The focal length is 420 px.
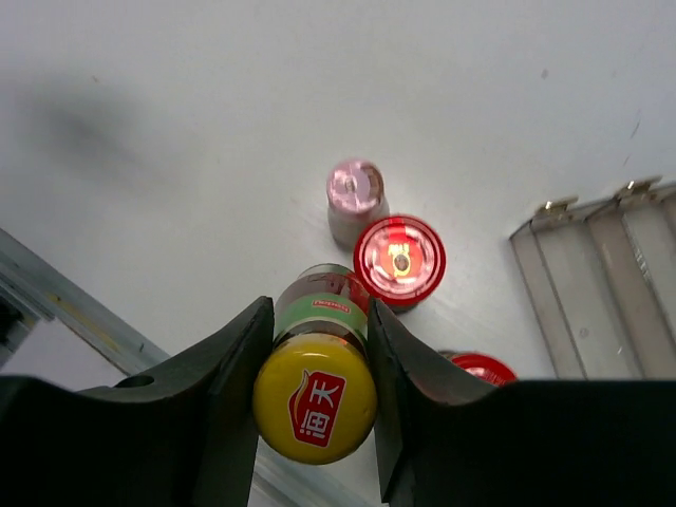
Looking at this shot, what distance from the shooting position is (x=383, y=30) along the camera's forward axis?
0.480 metres

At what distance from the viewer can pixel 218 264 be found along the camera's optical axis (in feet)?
1.457

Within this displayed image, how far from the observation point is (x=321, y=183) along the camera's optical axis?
452 millimetres

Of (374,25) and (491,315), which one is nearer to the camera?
(491,315)

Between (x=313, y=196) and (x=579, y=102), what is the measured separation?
0.306 m

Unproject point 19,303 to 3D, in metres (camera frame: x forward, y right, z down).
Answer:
(0.453, -0.354, 0.049)

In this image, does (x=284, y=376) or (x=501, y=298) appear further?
(x=501, y=298)

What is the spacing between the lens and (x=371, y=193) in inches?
13.17

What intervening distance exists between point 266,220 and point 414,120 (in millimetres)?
196

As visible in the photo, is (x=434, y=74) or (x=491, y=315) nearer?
(x=491, y=315)

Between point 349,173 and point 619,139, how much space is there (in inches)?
12.16

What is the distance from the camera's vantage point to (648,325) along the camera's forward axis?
1.298 ft

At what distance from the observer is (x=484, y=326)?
1.341 feet

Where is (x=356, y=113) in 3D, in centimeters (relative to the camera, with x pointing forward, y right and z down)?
(46.4, 2.0, -16.4)

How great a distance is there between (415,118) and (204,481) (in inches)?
17.48

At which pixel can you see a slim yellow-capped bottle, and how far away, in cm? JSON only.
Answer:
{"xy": [315, 397], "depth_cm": 10.1}

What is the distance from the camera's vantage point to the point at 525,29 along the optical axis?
465 millimetres

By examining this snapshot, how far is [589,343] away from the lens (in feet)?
1.303
